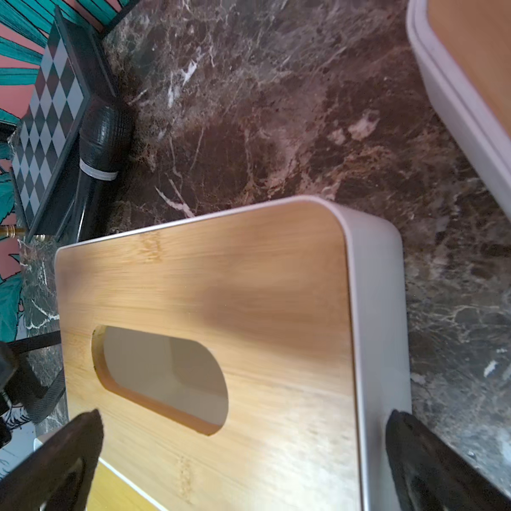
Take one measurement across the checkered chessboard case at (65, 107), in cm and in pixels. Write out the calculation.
True size ≈ 25.4 cm
Edge pixels: (26, 223), (93, 29)
Size in the image = √((93 − 26)² + (223 − 29)²) = 205 px
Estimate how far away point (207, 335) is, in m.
0.12
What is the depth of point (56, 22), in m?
0.30
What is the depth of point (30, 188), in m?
0.39
